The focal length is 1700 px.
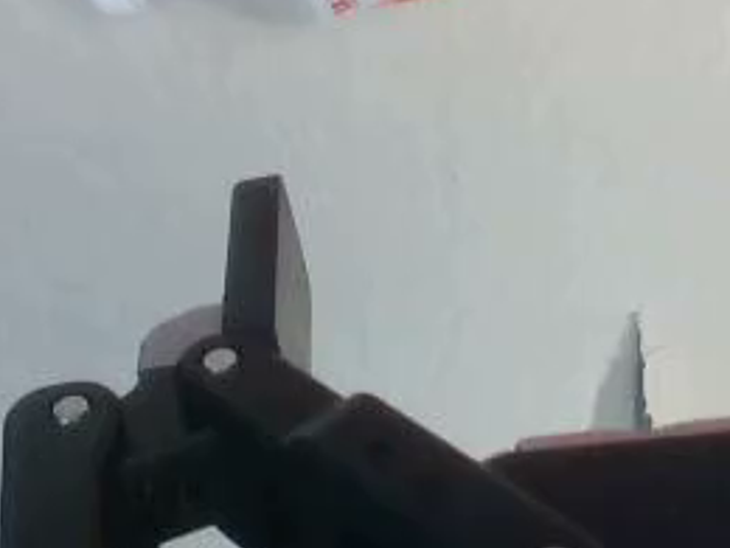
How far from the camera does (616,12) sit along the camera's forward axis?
0.612 metres

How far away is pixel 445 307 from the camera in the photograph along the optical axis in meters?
0.698

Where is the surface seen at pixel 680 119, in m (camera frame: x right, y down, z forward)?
(0.117, -0.057, 0.639)

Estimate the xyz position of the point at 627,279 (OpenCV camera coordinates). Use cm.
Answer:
(10.6, 0.2, 68.7)

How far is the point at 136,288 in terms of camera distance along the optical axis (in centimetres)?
69.5

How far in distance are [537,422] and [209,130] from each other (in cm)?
20.0

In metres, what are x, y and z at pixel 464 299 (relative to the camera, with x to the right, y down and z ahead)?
(0.041, 0.010, 0.695)

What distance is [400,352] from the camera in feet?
2.343

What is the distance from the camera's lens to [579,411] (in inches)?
28.90

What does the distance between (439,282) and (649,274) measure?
8.4 cm

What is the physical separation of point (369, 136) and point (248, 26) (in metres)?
0.063

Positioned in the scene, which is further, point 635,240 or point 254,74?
point 635,240

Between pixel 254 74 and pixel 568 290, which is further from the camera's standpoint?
pixel 568 290

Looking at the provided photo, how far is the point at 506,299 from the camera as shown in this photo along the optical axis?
0.694 m

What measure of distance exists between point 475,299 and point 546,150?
0.250 ft

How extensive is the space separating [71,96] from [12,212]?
61mm

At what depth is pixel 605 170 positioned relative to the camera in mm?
654

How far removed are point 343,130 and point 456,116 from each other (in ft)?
0.139

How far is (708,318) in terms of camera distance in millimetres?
700

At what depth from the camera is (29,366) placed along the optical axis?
0.725 m
